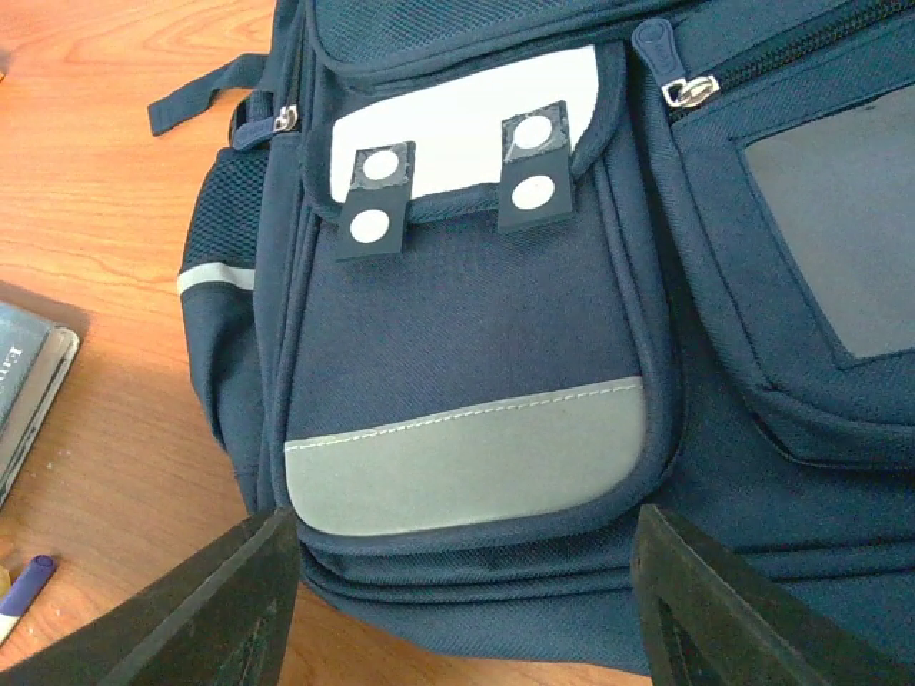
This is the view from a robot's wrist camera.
A list sorted from nearest to farthest from the camera puts the book located at (39,349) before the zipper located at (684,93). Is that order wrong or correct?
a: correct
b: wrong
b: wrong
Suppose the book located at (39,349) leans over sideways onto the zipper located at (684,93). Which side of the book located at (39,349) should be propped, left or right, camera's view?
a: left
b: right
b: right
Is it false that the book located at (39,349) is closer to the camera than the zipper located at (684,93)?
a: no
b: yes
b: yes
Switching this landscape shot to portrait by rotating it 90 degrees to the right, is the zipper located at (684,93) below or above the book located at (39,349)?
a: below
b: above
a: below
